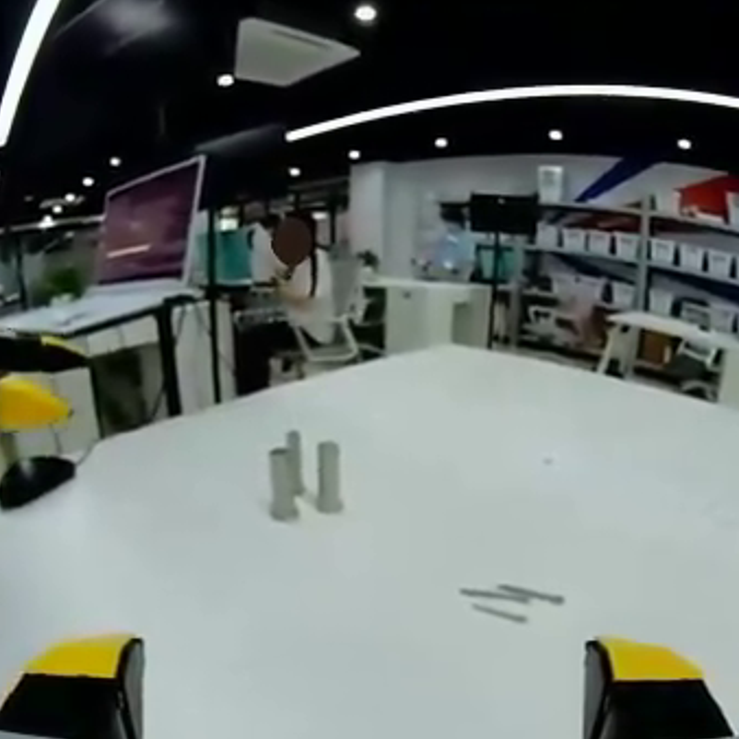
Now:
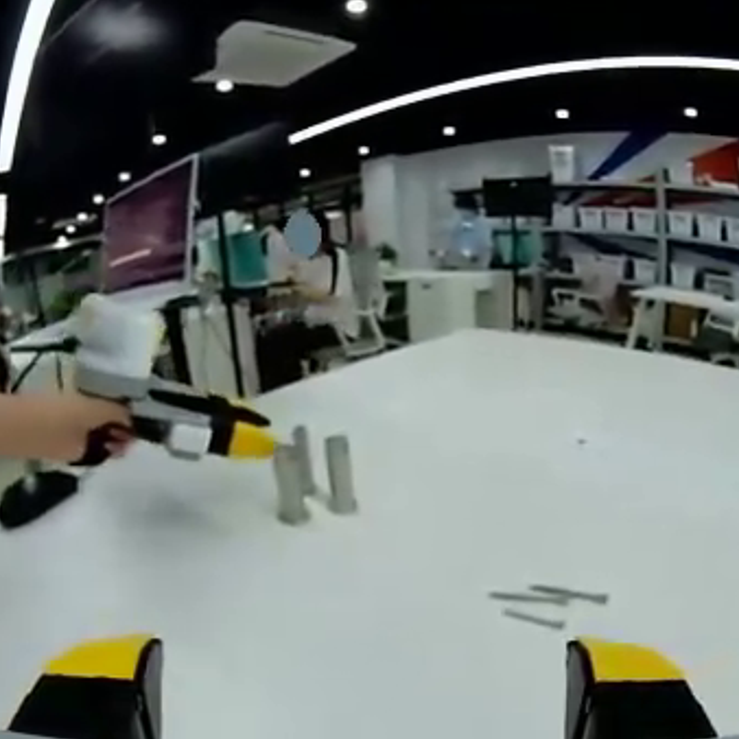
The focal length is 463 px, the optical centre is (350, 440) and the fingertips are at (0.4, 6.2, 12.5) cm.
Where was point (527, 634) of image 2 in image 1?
[495, 629]
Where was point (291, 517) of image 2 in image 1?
[281, 514]
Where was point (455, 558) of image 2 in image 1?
[431, 559]
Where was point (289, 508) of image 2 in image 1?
[280, 506]
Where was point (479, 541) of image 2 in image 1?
[453, 545]
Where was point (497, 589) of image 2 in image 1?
[467, 586]
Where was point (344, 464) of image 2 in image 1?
[333, 468]
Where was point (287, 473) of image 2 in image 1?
[281, 474]
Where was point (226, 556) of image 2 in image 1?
[217, 547]
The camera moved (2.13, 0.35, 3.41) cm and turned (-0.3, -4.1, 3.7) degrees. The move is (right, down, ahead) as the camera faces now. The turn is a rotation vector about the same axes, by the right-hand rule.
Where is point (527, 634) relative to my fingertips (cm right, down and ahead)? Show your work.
In image 1: (495, 629)
Lens distortion: too large to triangulate
Depth: about 24.2 cm
Right of the camera: about 10.4 cm
Down from the camera: about 11.4 cm
From the fingertips = (right, down, depth) - fingertips = (10.4, 11.4, 24.2) - (0.4, 6.2, 12.5) = (10.0, 5.2, 11.7) cm
Between the fingers? no
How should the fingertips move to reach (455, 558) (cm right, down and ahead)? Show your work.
In image 1: (431, 559)
Lens distortion: small
With the camera's turn undone = (431, 559) rotated by (0.3, 4.1, -3.7) degrees = (473, 552)
Shift in x = 473 - 455 = 18 px
Pixels from centre = 473 - 350 = 123 px
Depth = (focal length * move right - pixels from centre * move ahead) / shift = (463 * 2.13 - 123 * 3.41) / 18 = (986.19 - 419.43) / 18 = 566.76 / 18 = 31.5 cm
Right of the camera: about 7.5 cm
Down from the camera: about 8.4 cm
From the fingertips = (right, down, depth) - fingertips = (7.5, 8.4, 31.5) - (0.4, 6.2, 12.5) = (7.1, 2.2, 19.0) cm
Between the fingers? no
